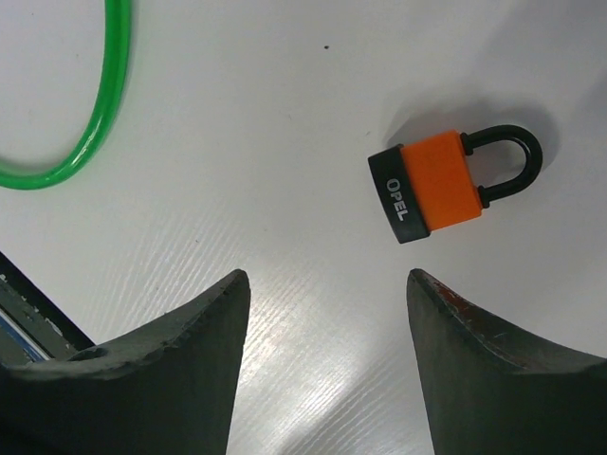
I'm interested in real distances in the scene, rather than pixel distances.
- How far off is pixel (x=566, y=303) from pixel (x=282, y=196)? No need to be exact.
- approx. 162 mm
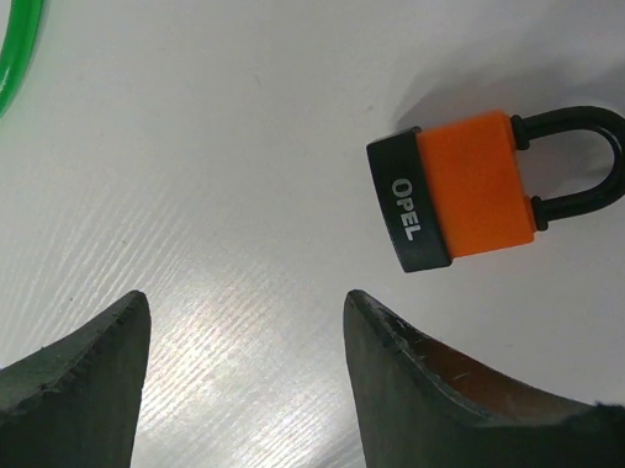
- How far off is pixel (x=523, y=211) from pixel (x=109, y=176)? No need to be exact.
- approx. 186 mm
